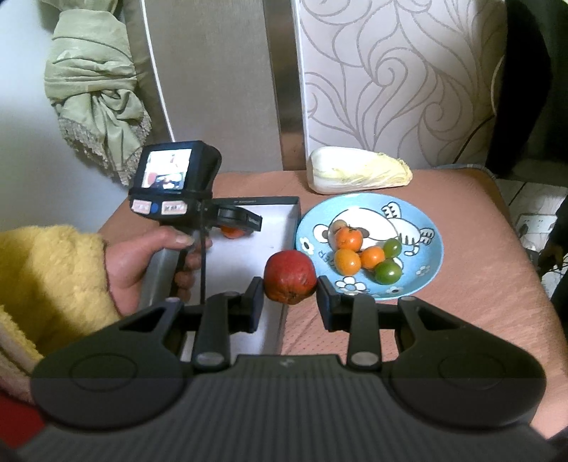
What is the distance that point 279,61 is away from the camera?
0.464 meters

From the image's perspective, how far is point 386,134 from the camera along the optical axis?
0.592 m

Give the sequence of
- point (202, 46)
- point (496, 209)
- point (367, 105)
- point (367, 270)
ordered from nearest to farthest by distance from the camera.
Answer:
point (367, 270)
point (496, 209)
point (202, 46)
point (367, 105)

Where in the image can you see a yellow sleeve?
[50, 284]

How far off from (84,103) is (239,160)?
0.409 metres

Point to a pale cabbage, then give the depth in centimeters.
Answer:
(359, 170), 44.0 centimeters

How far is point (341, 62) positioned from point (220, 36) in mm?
267

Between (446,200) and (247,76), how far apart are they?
474 millimetres

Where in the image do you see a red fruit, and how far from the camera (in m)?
[290,276], 0.131 m

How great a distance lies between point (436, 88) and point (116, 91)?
745 millimetres

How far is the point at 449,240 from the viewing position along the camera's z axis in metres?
0.361

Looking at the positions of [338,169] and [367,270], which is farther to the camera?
[338,169]

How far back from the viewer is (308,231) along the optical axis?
0.382 meters

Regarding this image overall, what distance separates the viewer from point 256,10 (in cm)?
40.1

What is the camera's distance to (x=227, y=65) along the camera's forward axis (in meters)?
0.487

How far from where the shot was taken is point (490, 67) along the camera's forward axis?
0.414m

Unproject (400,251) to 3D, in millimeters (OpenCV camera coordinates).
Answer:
(153, 45, 336)

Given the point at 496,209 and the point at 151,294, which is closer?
the point at 151,294

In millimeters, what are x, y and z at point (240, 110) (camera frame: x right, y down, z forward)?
(-105, -242, 550)

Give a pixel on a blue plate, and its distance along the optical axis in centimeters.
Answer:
[426,273], 29.5 centimeters

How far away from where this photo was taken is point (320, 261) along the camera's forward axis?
1.158ft
